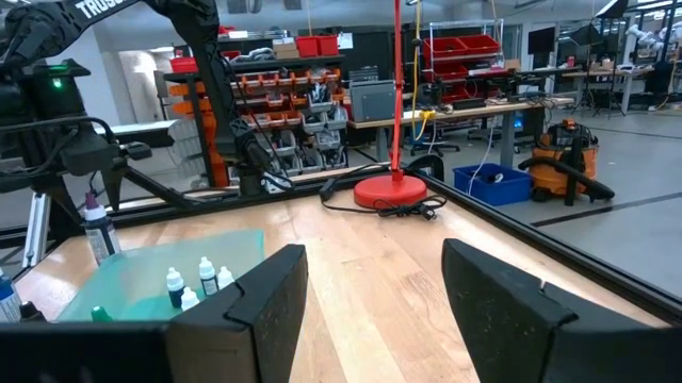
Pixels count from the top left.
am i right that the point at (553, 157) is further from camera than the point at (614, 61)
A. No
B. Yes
A
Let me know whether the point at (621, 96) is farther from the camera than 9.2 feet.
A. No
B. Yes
B
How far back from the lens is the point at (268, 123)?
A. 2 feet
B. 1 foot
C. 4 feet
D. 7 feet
D
